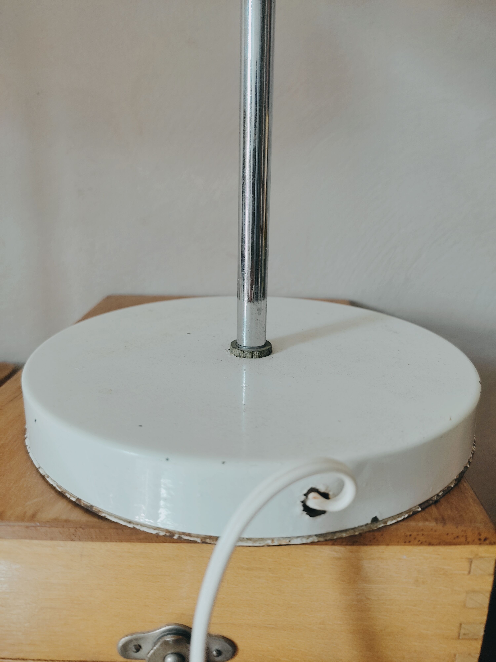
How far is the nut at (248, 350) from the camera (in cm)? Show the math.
Opposite edges: (229, 349), (272, 349)
Physical span: about 2.1 cm
Span in the image = 272 - 229 = 43 px
Focal length: about 500 px
Depth = focal length * physical span / span in the image = 500 * 2.1 / 43 = 24.4 cm
